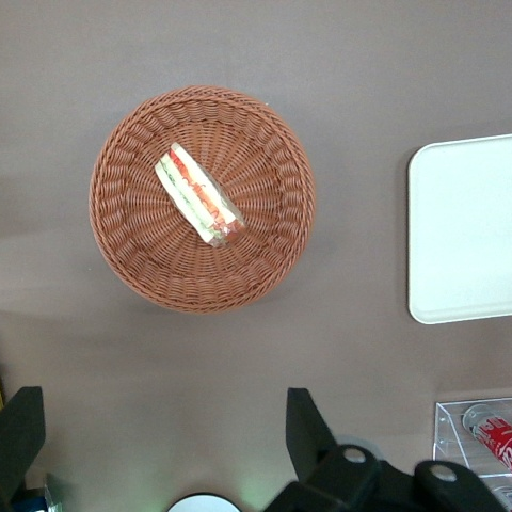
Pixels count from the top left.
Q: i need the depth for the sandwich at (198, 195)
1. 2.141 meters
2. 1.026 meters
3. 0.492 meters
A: 3
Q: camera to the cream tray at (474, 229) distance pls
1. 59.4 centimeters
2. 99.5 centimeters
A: 1
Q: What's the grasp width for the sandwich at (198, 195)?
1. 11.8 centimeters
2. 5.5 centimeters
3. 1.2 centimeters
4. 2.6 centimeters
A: 2
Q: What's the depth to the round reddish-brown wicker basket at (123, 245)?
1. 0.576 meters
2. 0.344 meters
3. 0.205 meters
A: 1
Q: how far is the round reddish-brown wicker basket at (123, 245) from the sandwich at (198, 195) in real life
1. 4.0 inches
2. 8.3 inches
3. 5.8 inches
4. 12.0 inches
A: 3
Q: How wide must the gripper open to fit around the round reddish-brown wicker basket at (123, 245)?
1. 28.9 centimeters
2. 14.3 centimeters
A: 1
